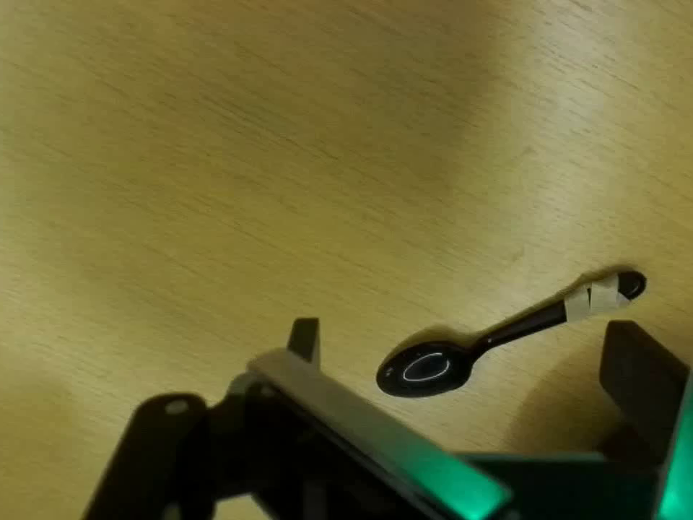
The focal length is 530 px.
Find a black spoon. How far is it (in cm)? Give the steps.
Position in the image: (512, 333)
Edges: (379, 387), (646, 285)
Size in the image = √((646 − 379)² + (387 − 285)²) = 286 px
True size ≈ 15.2 cm
Distance = focal length × true size ÷ size in the image = 530 × 15.2 ÷ 286 = 28.2 cm
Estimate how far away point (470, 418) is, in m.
0.313
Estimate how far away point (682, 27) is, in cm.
24.1
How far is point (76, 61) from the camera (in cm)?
26.1
